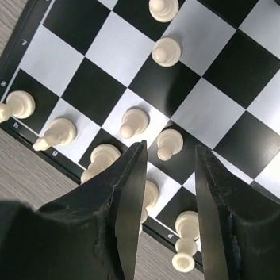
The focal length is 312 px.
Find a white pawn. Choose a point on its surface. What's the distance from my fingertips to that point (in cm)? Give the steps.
Where the fingertips would meet: pixel (168, 152), depth ~ 14.9 cm
White pawn: pixel (167, 143), depth ~ 17.6 cm
Ahead = object depth - fingertip depth = 17.6 - 14.9 = 2.7 cm
Right of the fingertips ~ -0.1 cm
Down from the fingertips ~ -0.2 cm
Distance = sqrt(ahead**2 + right**2 + down**2) = sqrt(2.7**2 + (-0.1)**2 + (-0.2)**2) = 2.7 cm
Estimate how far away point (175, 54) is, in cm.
16.8
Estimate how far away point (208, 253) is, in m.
0.09
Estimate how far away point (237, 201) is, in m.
0.08
